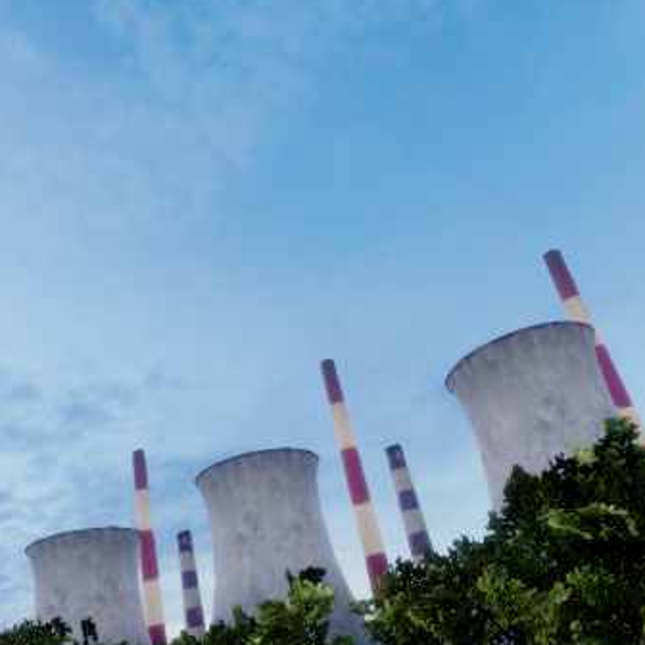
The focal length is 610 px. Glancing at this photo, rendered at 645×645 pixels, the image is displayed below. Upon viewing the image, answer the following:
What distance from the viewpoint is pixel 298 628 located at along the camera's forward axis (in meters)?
15.2

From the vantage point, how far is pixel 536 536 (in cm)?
1603

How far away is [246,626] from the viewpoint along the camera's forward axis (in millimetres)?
18268

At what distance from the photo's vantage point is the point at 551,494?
1741 cm

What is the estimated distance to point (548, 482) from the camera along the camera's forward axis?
17.7 m

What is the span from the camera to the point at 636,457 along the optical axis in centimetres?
1779

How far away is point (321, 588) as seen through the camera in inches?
633

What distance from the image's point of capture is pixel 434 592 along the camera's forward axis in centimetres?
1402
